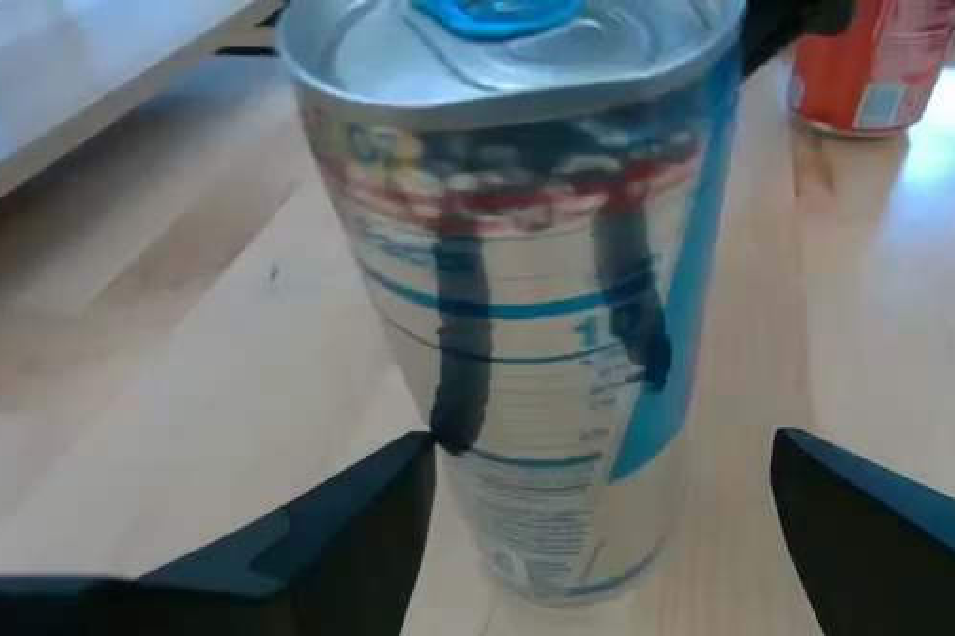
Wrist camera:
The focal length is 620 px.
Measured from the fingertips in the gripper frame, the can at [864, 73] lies 136 mm to the right, 78 mm up and 205 mm forward.
